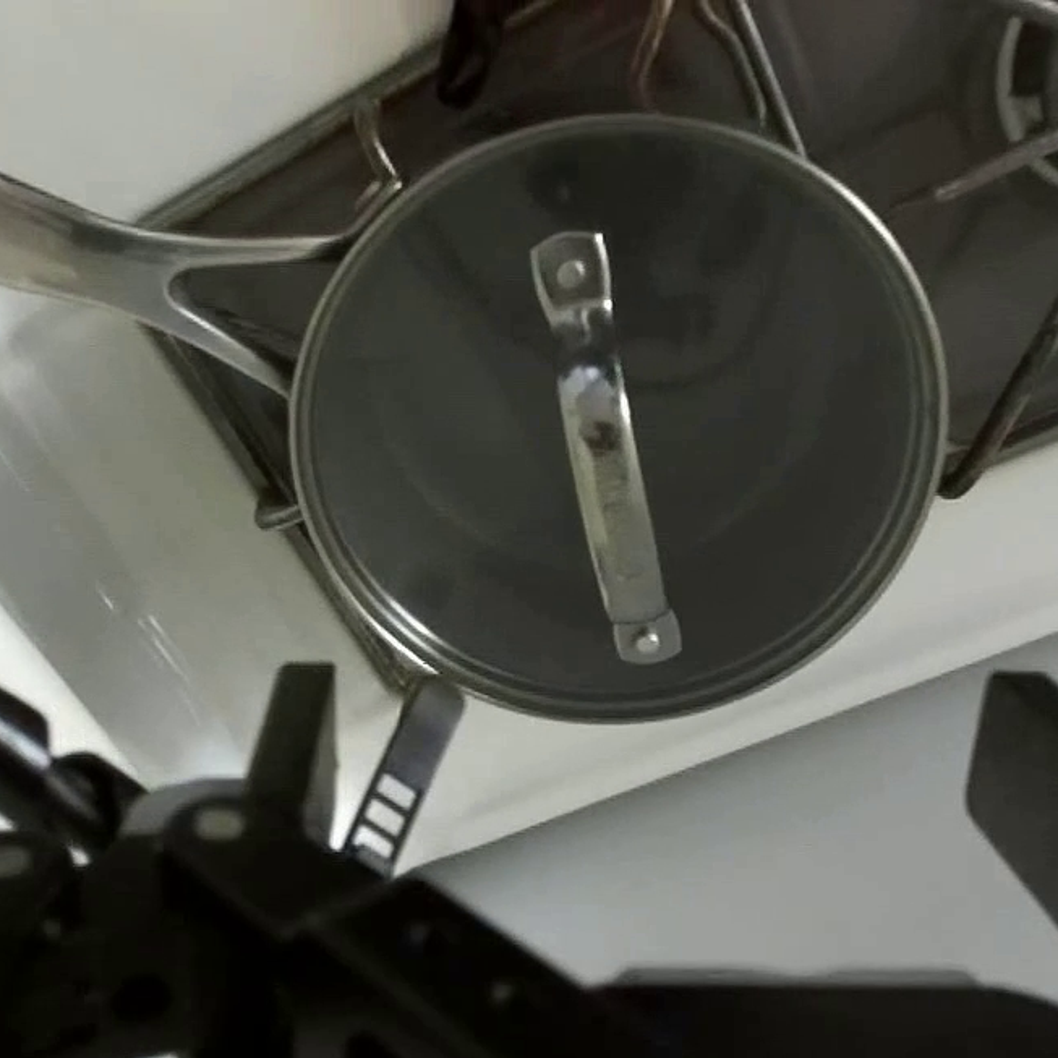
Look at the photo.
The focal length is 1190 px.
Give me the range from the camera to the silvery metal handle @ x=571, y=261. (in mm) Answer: 281mm
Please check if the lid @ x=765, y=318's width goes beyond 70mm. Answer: Yes
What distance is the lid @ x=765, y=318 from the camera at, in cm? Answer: 30.5cm
